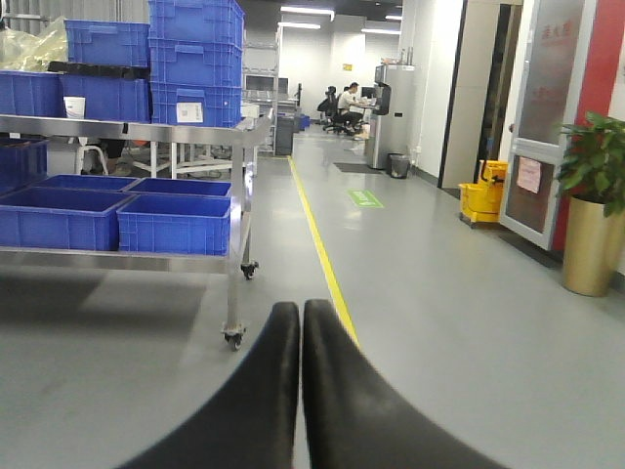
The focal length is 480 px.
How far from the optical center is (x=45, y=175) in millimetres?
2316

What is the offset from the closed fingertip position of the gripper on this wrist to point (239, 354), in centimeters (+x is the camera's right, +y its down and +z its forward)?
(-25.3, 52.9, 179.5)

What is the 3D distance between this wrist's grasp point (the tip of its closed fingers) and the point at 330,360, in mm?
34

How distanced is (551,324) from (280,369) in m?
2.639

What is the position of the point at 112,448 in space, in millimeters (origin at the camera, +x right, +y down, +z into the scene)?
(-541, 669, 1378)

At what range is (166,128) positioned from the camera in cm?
164.7

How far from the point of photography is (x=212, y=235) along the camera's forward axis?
5.875 ft

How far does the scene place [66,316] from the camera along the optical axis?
209.0 centimetres

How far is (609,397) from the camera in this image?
1.812 metres

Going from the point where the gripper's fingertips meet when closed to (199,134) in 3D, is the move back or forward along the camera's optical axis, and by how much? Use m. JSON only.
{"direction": "forward", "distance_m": 1.534}

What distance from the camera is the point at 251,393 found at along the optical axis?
76 mm

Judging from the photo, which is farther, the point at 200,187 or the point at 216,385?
the point at 200,187

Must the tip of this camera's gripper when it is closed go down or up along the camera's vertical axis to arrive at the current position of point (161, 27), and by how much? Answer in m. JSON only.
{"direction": "up", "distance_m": 0.700}

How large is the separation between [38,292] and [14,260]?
2.057ft

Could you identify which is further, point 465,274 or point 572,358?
point 465,274

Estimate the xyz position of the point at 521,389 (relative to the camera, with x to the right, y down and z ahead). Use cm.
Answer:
(81.4, 65.7, 181.6)

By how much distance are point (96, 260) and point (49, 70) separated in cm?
70.5

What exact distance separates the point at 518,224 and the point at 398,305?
5.133 feet

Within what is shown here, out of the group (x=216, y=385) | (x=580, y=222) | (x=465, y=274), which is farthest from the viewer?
(x=465, y=274)

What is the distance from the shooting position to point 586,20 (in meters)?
2.852

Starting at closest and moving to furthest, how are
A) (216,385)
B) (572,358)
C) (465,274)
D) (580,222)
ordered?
(216,385), (572,358), (580,222), (465,274)

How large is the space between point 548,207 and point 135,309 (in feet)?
8.474

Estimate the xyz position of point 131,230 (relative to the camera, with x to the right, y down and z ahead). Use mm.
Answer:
(-636, 63, 1788)

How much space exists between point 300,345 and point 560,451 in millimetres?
1764

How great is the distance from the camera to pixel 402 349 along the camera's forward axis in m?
2.029

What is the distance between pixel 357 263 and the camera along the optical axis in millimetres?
2998

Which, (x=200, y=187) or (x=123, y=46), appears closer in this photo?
(x=123, y=46)
